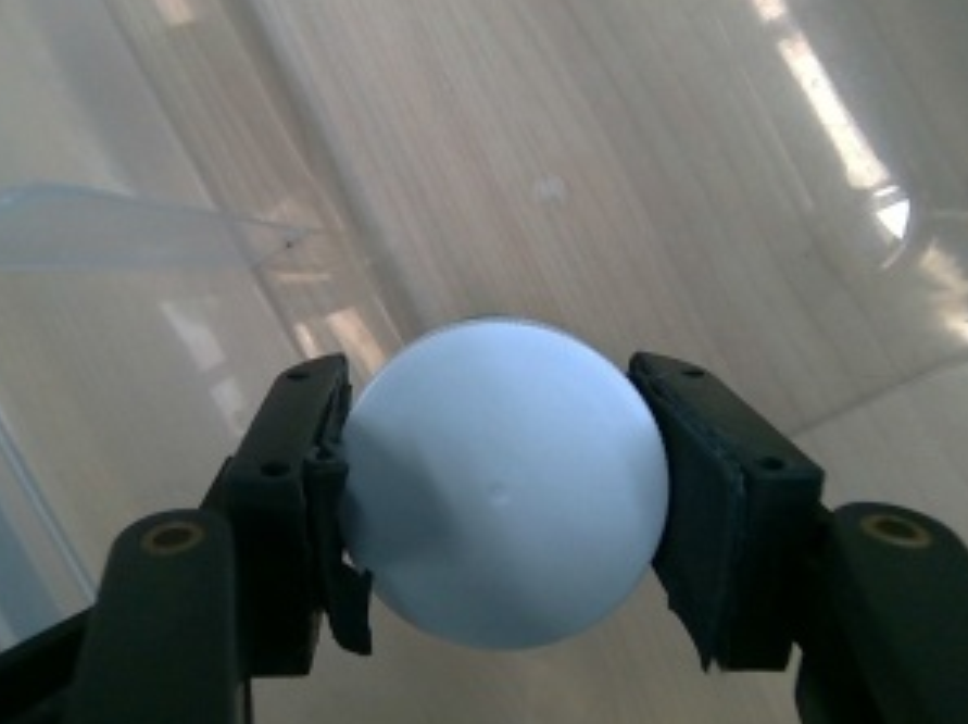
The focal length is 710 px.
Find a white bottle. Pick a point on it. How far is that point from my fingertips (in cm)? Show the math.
Where the fingertips would meet: pixel (485, 400), depth ≈ 11.2 cm
White bottle: pixel (500, 484), depth ≈ 7.9 cm
Ahead = object depth - fingertip depth = 7.9 - 11.2 = -3.3 cm
Right of the fingertips ≈ -0.1 cm
Down from the fingertips ≈ 0.7 cm
Straight-line distance = sqrt(ahead^2 + right^2 + down^2) = sqrt((-3.3)^2 + (-0.1)^2 + 0.7^2) = 3.4 cm
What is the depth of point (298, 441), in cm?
7.9
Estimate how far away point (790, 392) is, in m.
0.151
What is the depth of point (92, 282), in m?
0.173
